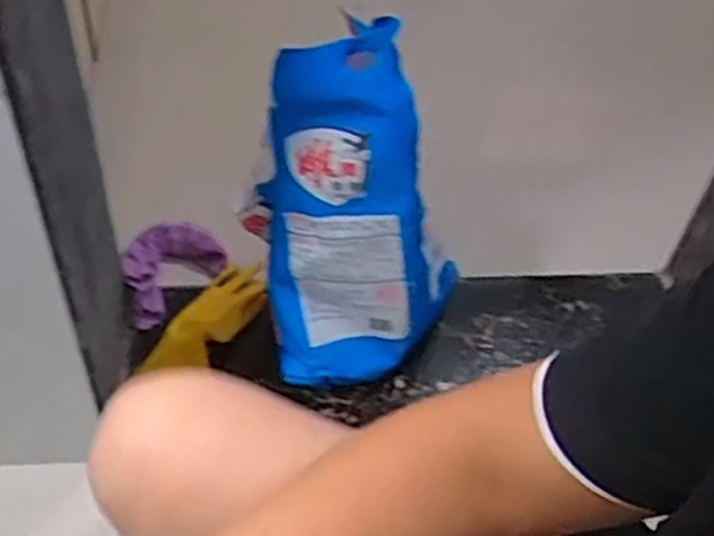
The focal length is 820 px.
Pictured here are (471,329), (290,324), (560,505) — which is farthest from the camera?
(471,329)

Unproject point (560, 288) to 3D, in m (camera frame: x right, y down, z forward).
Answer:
(0.326, 0.033, 1.351)

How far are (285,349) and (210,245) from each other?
29.5cm

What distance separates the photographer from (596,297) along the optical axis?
1.333 metres

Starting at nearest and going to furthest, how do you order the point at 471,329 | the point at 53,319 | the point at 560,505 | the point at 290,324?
the point at 560,505 → the point at 53,319 → the point at 290,324 → the point at 471,329

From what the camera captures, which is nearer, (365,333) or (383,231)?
(383,231)

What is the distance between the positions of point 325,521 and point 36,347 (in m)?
0.573

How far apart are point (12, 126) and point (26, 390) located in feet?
1.303

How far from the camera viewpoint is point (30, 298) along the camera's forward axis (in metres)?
0.804

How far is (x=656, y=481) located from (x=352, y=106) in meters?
0.604

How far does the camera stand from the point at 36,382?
917 mm

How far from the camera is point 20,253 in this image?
749 millimetres

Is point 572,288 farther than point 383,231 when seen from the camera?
Yes

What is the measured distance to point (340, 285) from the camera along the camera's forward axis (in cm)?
103.7

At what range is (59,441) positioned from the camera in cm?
101.2

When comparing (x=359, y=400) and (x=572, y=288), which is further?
(x=572, y=288)

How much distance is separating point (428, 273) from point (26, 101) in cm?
58.8

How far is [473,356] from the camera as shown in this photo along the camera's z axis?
1.206 m

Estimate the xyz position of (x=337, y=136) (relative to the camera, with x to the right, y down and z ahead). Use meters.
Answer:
(-0.022, -0.144, 0.902)

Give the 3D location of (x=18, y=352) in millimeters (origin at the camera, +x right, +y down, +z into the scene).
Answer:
(-371, 92, 873)

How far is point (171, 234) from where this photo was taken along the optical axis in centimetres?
132.5

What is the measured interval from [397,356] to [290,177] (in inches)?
12.19

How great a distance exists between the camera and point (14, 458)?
102.4 cm
